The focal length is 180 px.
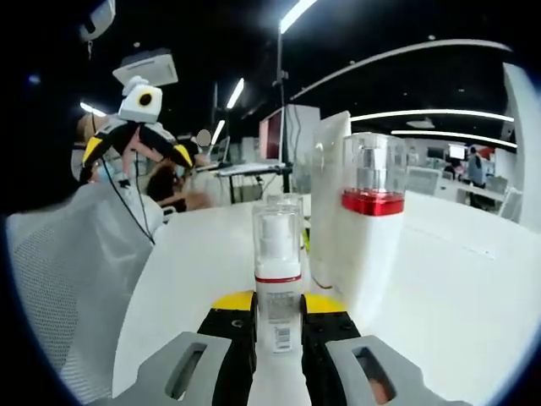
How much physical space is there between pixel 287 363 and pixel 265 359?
19 mm

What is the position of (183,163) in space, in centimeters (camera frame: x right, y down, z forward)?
(-15.1, -7.2, 24.1)

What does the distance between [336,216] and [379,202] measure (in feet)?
0.133

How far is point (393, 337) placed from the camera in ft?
0.367

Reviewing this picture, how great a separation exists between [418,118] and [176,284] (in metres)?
6.378

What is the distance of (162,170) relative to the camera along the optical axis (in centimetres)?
144.0

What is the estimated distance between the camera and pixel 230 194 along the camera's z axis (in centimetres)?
176.1

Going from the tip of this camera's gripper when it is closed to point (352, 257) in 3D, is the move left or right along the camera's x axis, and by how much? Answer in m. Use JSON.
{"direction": "right", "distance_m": 0.035}

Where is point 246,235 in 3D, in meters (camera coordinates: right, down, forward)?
(-0.073, 0.054, 0.371)

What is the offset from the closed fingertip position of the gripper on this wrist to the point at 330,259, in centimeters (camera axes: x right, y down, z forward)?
(3.0, -1.4, 1.3)

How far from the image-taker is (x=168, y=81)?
200.3 cm

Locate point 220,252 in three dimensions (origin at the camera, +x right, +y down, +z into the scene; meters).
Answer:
(-0.108, 0.076, 0.299)

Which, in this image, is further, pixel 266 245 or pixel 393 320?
pixel 393 320

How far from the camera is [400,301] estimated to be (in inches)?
6.12

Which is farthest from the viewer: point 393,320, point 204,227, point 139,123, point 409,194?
point 409,194

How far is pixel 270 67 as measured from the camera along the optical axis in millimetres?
519

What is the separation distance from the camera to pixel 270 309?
3.79 inches

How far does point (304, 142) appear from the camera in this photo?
4.585 metres

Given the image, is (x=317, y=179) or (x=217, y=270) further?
(x=217, y=270)

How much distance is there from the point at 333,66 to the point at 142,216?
379.2 cm

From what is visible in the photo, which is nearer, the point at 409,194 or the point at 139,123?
the point at 139,123

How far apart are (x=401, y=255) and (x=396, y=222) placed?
0.219 meters

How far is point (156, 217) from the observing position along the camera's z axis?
0.802 metres

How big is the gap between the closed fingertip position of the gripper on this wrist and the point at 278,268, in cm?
4.3

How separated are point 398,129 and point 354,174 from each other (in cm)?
624.1

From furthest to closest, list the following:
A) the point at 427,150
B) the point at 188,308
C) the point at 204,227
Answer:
the point at 427,150, the point at 204,227, the point at 188,308

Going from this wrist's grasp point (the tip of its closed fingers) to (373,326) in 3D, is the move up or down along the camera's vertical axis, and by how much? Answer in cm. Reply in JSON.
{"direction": "down", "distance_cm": 6.1}
